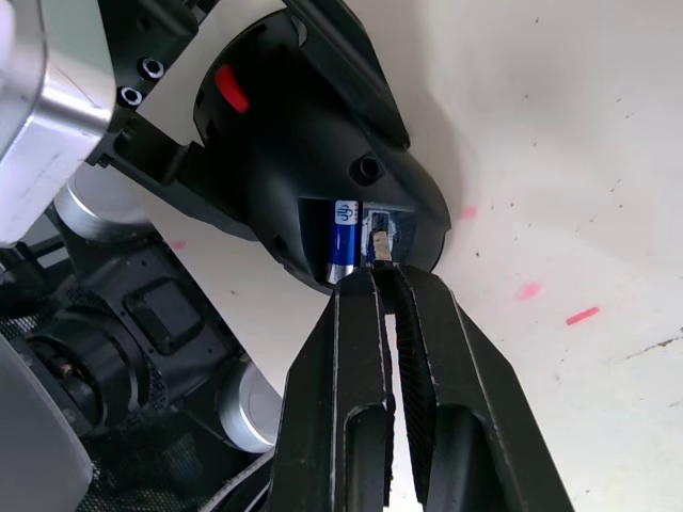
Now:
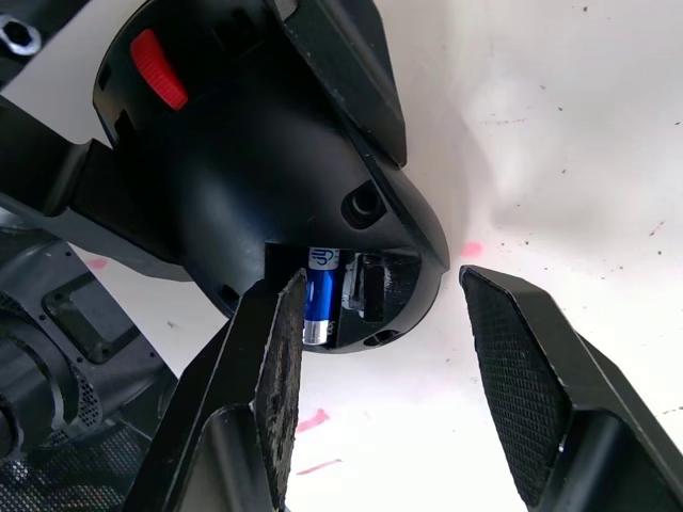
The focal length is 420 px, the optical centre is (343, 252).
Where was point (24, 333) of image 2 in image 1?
[108, 325]
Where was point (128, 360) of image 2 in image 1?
[190, 353]
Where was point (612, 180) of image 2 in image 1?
[571, 151]
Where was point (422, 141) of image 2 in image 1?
[424, 130]
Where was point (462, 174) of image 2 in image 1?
[456, 154]
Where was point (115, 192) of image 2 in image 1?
[204, 172]
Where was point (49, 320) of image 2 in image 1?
[128, 316]
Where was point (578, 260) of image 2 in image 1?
[553, 218]
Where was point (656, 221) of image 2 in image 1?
[611, 181]
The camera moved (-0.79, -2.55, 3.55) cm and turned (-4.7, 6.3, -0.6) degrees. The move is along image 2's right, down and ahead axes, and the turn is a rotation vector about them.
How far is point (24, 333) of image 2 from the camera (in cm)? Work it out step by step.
Same point in image 1: (108, 325)
Lens distortion: too large to triangulate
Estimated depth ≈ 29.2 cm
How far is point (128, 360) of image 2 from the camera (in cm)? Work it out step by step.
Same point in image 1: (190, 353)
Lens distortion: small
Corrected for the turn = (190, 353) rotated by (4.7, -6.3, 0.6) degrees = (137, 319)
Shift in y = 319 − 360 = -41 px
Pixels from centre = 319 − 252 = 67 px
Depth = (focal length × move down − pixels from centre × move ahead) / shift = (420 × (-2.55) − 67 × 3.55) / (-41) = (-1071 − 237.85) / (-41) = -1308.85 / (-41) = 31.9 cm
